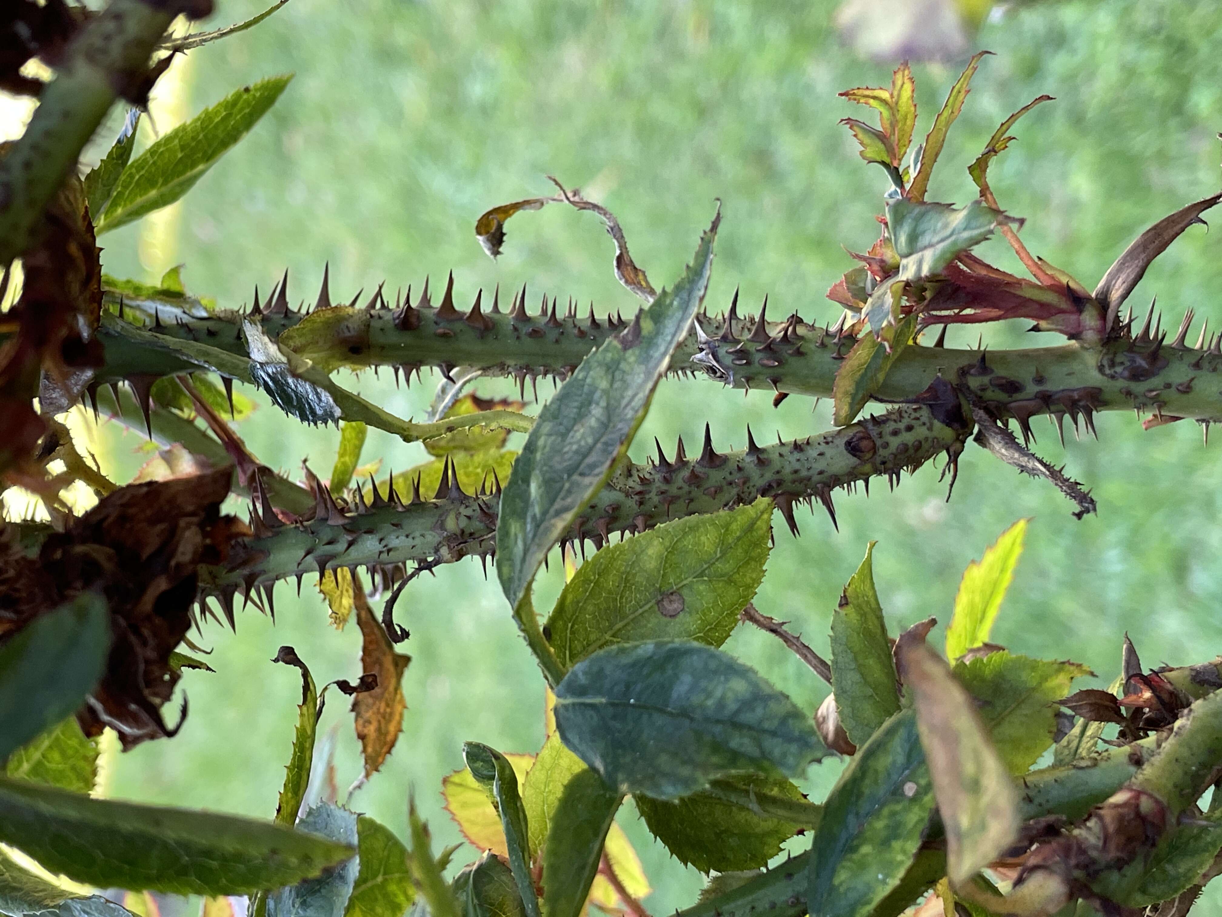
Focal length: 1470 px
- measured distance the curled withered leaf located at (621, 243) to the yellowing leaf located at (984, 592): 6.7 centimeters.
- true distance the spot at (1072, 392) to the dead leaf fragment located at (386, 691): 9.2 centimeters.
- the yellowing leaf located at (984, 592) z distance from camera: 19.7 centimeters.
